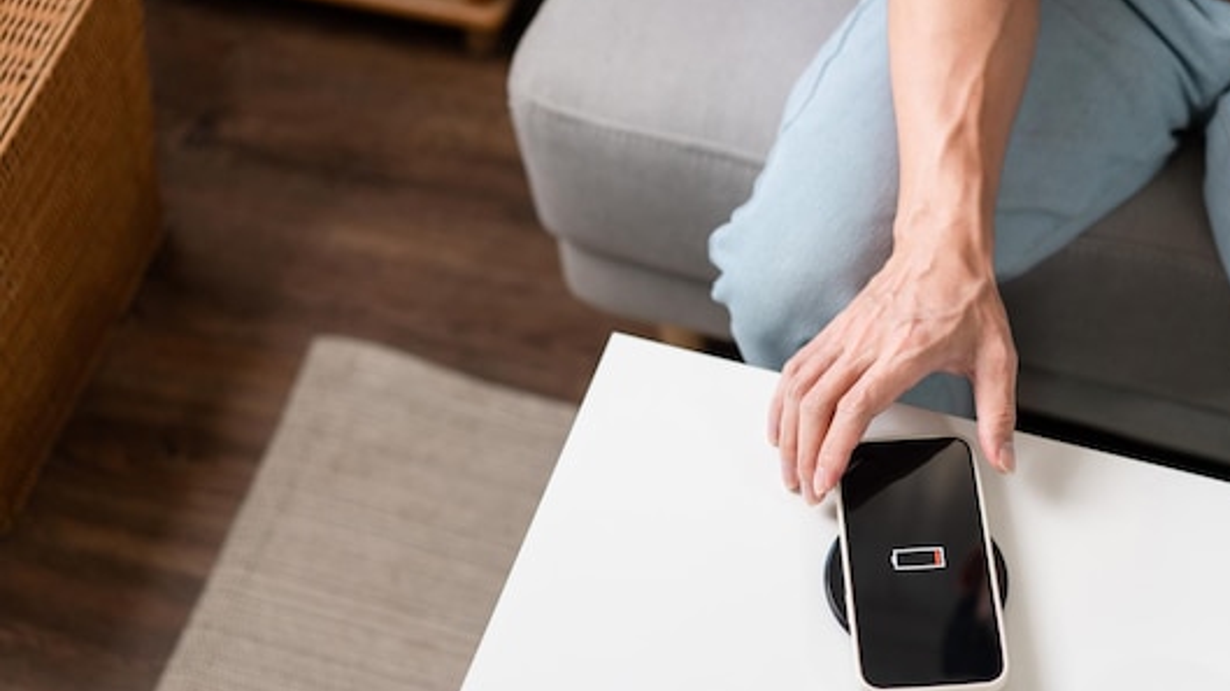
1. Can you tell how far the smartphone is from the camera?
around 1.15 m
2. Between point x=1131, y=203 and the smartphone at x=919, y=571, what's the distance?
around 0.39 m
3. How much distance separates the camera from the black charger disc?
around 1.16 m
4. Is point x=1131, y=203 farther from the camera than point x=110, y=536?
no
5. How much distance separates the camera from point x=533, y=103?
around 1.52 m
6. What's the distance between point x=621, y=96 and the black charger disc at x=838, y=580?
around 0.46 m
7. Please compute the straight-line distance between point x=533, y=103 and point x=110, y=536.
around 0.46 m
8. How far from the camera would you say point x=621, y=96 is?
around 1.50 m
